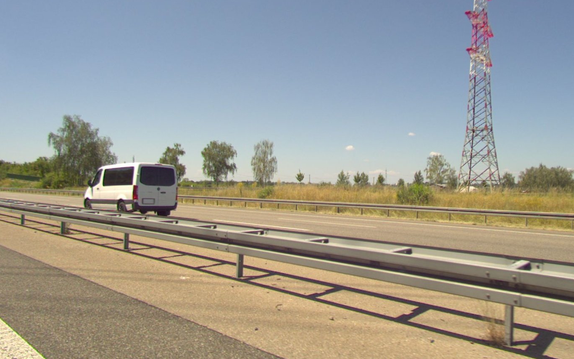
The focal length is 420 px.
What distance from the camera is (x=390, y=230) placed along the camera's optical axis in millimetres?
15847

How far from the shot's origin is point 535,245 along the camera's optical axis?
11.6m

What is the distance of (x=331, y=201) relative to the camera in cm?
3263

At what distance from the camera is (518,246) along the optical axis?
11.2 m

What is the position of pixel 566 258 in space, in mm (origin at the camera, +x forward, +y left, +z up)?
(9083, -6365, -1754)

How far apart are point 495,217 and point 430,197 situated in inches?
203

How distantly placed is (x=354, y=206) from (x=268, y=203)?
845cm

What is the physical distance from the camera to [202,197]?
644 inches

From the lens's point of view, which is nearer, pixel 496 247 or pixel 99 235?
pixel 496 247

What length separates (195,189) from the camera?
16149 mm

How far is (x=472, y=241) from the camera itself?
40.7 ft

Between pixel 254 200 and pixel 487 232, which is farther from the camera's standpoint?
pixel 254 200

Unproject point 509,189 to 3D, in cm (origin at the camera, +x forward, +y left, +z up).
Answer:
(2466, -1365, -60)

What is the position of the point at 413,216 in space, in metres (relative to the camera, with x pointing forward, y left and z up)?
(26.00, -8.04, -2.25)

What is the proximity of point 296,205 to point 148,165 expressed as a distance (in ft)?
49.7

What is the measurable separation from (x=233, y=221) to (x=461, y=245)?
10981mm

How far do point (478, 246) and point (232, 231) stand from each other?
25.2 feet

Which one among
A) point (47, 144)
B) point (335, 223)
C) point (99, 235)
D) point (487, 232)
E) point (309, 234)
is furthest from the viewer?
point (47, 144)

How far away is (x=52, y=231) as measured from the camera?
13218mm

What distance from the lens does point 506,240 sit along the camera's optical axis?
509 inches

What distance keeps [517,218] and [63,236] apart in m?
20.9

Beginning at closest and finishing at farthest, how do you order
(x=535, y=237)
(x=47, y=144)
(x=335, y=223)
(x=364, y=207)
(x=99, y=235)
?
(x=99, y=235)
(x=535, y=237)
(x=335, y=223)
(x=364, y=207)
(x=47, y=144)

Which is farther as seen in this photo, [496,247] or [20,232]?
[20,232]
